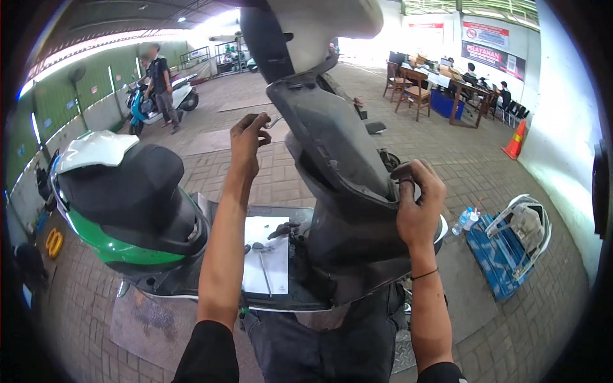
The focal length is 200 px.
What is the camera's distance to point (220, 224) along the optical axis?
0.31 m

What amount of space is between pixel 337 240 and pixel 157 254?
1.770ft

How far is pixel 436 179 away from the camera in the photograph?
0.723 ft

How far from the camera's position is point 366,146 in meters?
0.26

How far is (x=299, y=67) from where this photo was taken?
0.24m

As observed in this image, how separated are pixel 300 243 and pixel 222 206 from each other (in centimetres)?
38.9

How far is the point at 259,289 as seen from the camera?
497mm

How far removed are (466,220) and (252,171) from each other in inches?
51.84

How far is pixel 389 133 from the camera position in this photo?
2.13 m

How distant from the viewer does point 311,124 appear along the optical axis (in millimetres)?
209

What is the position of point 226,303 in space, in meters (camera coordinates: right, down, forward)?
(-0.135, 0.188, 0.266)

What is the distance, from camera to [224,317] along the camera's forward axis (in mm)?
255

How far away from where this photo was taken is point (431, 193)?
0.22 m

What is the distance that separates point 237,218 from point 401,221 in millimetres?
262

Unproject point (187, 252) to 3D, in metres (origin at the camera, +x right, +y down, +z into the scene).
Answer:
(-0.388, 0.202, 0.524)

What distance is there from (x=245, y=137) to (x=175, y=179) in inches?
13.10

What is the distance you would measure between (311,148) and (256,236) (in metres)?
0.51

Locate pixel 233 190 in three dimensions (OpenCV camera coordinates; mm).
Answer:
(-131, 2, 329)
